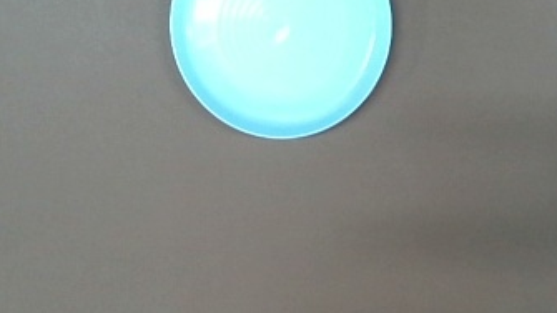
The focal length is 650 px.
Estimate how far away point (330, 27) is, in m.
0.55
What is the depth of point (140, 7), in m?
0.55
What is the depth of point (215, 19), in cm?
54.7
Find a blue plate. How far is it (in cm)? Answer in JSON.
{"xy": [280, 20], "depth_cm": 54.8}
